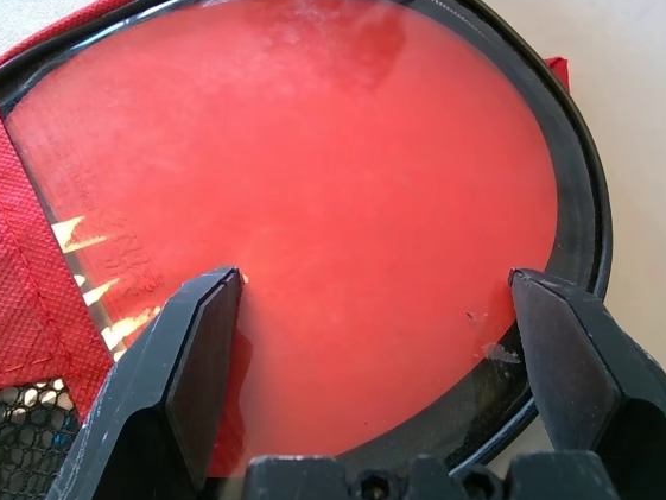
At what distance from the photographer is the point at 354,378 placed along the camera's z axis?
0.115 metres

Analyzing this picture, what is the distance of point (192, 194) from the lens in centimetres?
13.1

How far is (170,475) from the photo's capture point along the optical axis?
7.8cm

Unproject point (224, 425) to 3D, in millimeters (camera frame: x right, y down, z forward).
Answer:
(-25, 41, 108)

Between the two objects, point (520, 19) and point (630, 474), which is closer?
point (630, 474)

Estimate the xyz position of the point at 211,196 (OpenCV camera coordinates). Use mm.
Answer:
(-34, -15, 132)

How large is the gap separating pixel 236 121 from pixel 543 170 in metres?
0.096

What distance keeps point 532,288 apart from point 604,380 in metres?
0.035

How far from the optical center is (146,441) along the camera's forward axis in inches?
2.86

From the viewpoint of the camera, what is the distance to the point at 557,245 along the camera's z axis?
0.443 feet

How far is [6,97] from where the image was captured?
0.136m

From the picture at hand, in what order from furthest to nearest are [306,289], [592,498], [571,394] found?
1. [306,289]
2. [571,394]
3. [592,498]

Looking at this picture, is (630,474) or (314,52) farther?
(314,52)

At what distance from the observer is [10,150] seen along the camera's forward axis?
0.409 ft

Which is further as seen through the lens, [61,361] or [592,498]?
[61,361]

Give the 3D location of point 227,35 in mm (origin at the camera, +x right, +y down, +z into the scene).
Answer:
(-36, -73, 158)

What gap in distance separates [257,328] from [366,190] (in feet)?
0.168

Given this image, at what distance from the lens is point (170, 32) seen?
155 millimetres

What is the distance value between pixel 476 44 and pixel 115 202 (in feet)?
0.433

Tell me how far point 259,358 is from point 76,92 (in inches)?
3.88

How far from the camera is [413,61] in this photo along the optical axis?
16.0cm

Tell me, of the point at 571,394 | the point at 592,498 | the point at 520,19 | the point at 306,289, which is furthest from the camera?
the point at 520,19

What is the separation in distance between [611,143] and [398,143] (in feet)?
0.251
